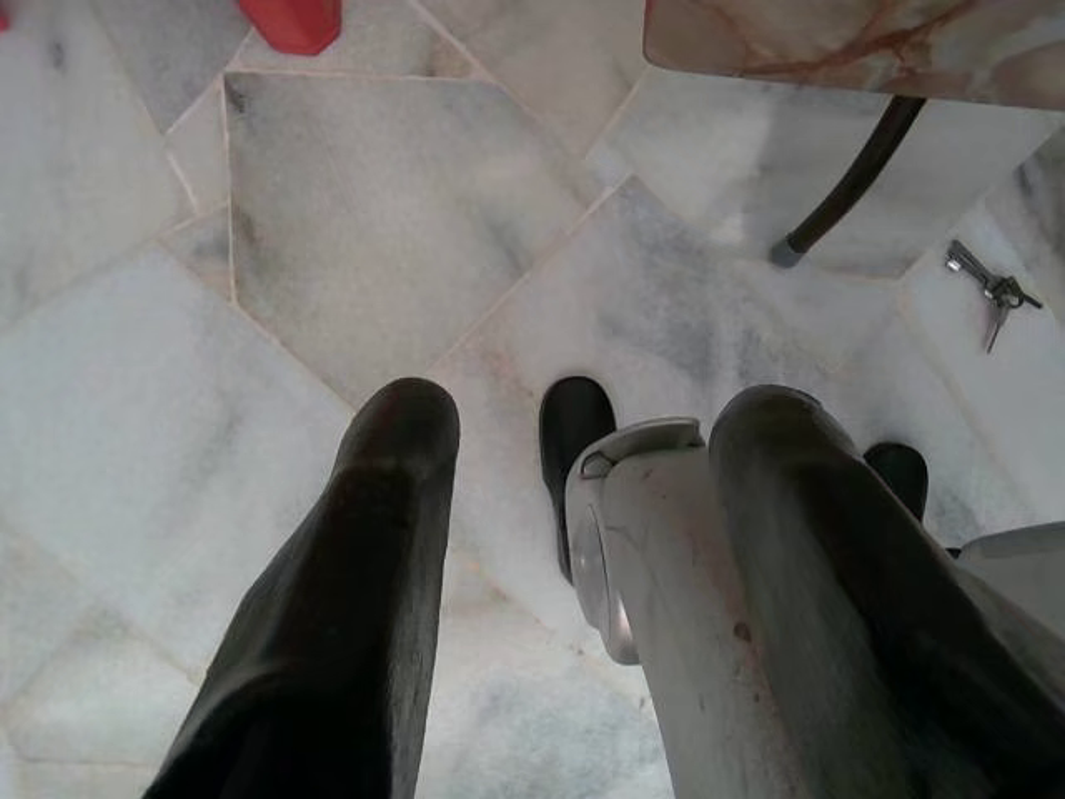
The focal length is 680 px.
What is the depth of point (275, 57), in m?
0.623
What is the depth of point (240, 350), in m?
0.630
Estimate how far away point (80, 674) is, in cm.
63.7
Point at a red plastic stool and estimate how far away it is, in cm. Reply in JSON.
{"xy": [293, 25], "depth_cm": 57.9}
